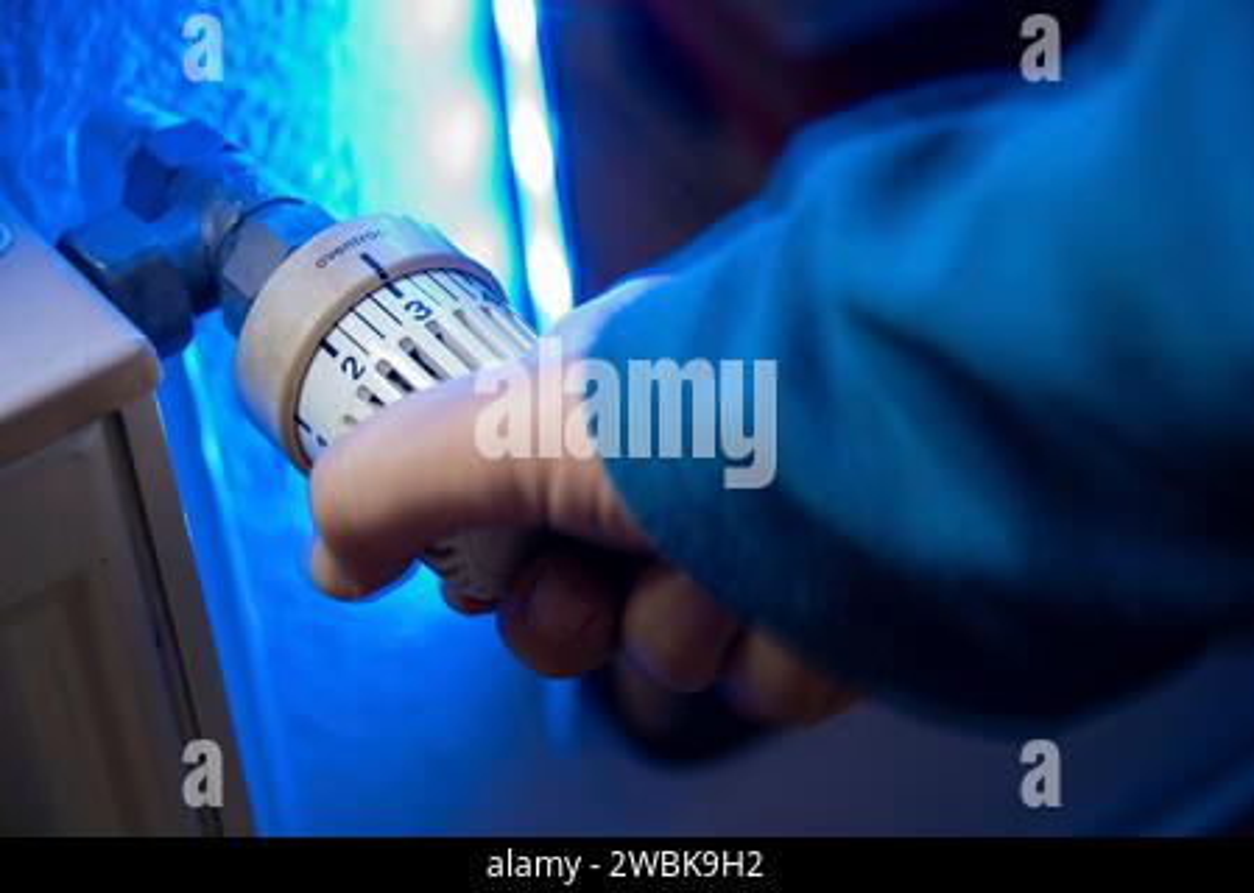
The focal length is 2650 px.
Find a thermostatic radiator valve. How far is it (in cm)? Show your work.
Pixel: (291, 297)
Edges: (85, 140), (526, 537)
Size in the image = sqrt((526 - 85)^2 + (537 - 140)^2) = 593 px
Actual size ≈ 10.4 cm
Depth = focal length * actual size / size in the image = 2650 * 10.4 / 593 = 46.5 cm
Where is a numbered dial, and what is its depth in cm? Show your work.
Pixel: (378, 353)
Edges: (316, 235), (501, 593)
Size in the image = sqrt((501 - 316)^2 + (593 - 235)^2) = 403 px
Actual size ≈ 7.0 cm
Depth = focal length * actual size / size in the image = 2650 * 7.0 / 403 = 46.0 cm
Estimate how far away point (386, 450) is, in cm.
43.0
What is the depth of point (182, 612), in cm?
49.8
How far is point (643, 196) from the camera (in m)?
0.582
